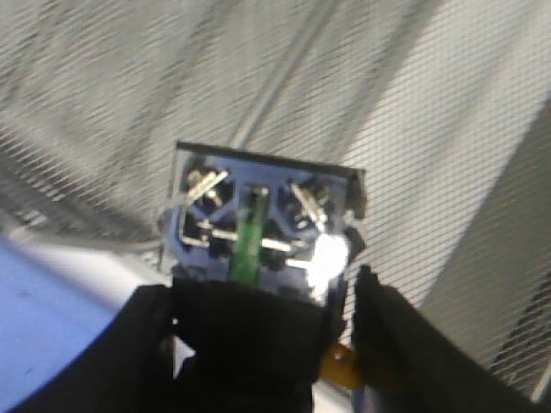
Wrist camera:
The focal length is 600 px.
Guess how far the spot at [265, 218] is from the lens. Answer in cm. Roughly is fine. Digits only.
11
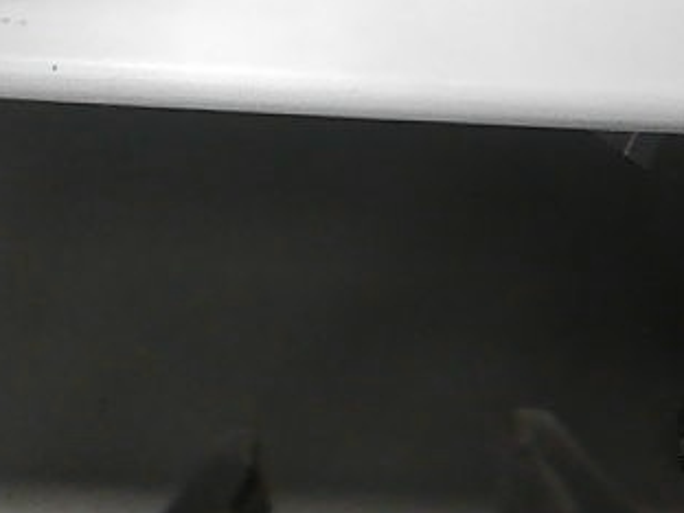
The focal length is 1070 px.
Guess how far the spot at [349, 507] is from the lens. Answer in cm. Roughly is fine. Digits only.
111
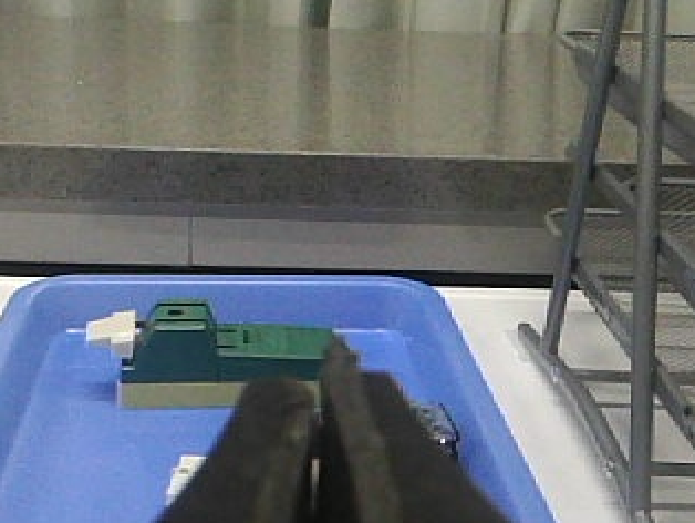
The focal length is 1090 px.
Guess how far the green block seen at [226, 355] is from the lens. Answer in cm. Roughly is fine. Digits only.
57
